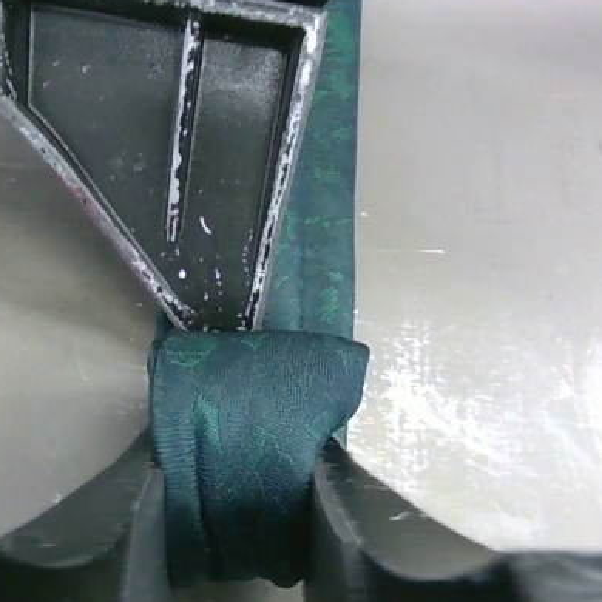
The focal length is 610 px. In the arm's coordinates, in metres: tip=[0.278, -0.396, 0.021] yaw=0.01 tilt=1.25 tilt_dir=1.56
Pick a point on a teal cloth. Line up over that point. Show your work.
Teal cloth: pixel (247, 405)
Going straight down, the gripper lands at: (240, 428)
Offset right in the picture ≈ -0.001 m
Offset up in the picture ≈ -0.005 m (measured parallel to the ground, though from here the point appears above the landing spot)
Picture right, in the arm's axes = (cos(yaw), sin(yaw)) = (cos(0.01), sin(0.01)) = (1.000, 0.010)
Picture up, in the arm's axes = (-sin(yaw), cos(yaw)) = (-0.010, 1.000)
Move = offset right × picture right + offset up × picture up = -0.001 × (1.000, 0.010) + (-0.005) × (-0.010, 1.000) = (-0.001, -0.005) m
Target = tip + move = (0.278, -0.396) + (-0.001, -0.005) = (0.277, -0.401) m
Distance to move = √((-0.001)² + (-0.005)²) = 0.005 m
Lined up already (within 0.02 m)? 0.005 < 0.02, so yes
